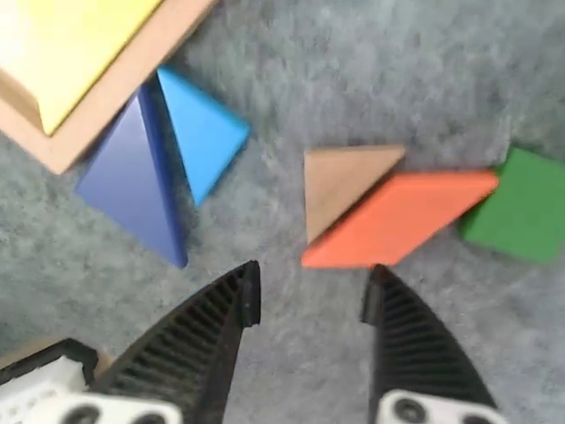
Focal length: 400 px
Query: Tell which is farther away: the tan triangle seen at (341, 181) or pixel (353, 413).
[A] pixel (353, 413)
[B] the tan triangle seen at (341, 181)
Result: [A]
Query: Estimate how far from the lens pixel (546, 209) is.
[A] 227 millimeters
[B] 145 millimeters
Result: [B]
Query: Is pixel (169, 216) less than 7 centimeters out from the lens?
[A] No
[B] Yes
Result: [A]
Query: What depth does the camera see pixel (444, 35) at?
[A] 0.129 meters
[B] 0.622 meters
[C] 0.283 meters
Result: [A]
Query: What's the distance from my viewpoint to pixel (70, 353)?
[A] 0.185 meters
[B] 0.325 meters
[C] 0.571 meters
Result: [A]
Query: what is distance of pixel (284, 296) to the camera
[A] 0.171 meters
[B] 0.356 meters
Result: [A]
